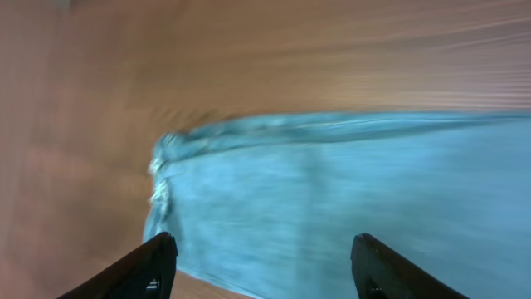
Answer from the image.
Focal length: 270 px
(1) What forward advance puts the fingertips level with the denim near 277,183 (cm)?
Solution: 22.1 cm along the approach axis.
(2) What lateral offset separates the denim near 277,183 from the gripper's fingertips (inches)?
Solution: Looks like 0.7 in to the right.
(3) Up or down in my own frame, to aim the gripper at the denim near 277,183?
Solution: Go down.
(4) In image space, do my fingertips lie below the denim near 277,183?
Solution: Yes.
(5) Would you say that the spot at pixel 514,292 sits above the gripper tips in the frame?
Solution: No.
